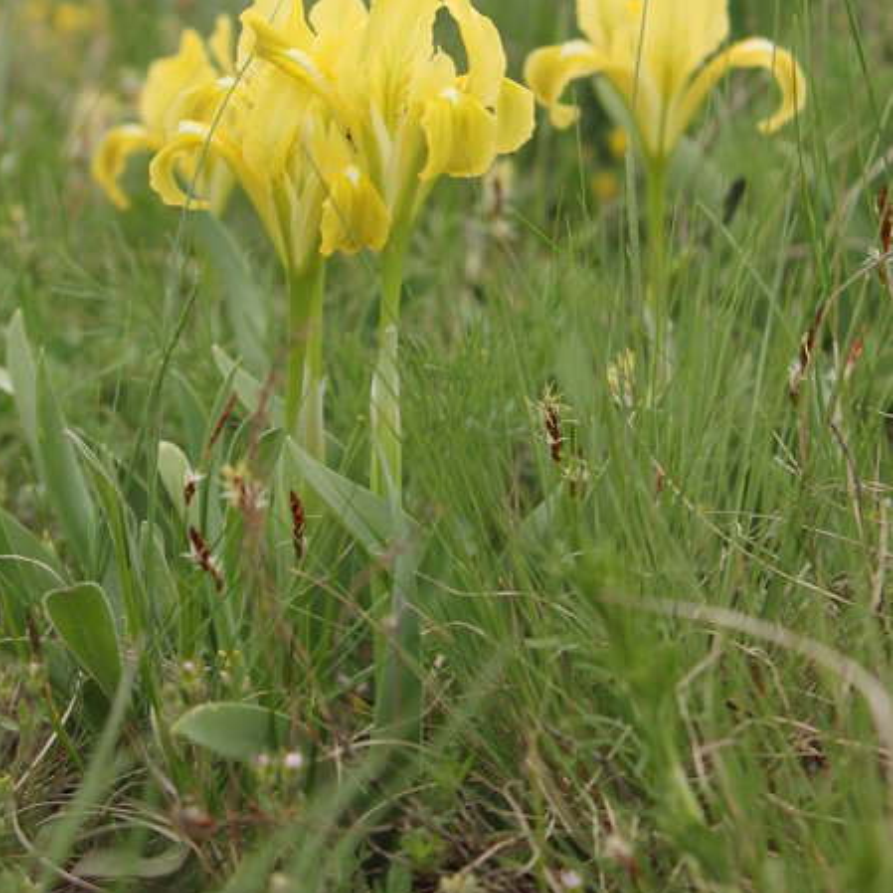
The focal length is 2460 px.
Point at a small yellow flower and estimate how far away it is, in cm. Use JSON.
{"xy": [657, 40], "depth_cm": 59.5}
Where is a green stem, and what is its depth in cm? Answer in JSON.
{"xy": [388, 374], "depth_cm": 54.3}
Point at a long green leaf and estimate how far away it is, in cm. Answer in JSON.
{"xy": [50, 442], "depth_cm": 56.0}
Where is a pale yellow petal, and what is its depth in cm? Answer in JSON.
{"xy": [681, 18], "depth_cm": 59.4}
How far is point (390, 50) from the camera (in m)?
0.517
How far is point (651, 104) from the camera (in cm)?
60.3
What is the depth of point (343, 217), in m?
0.509
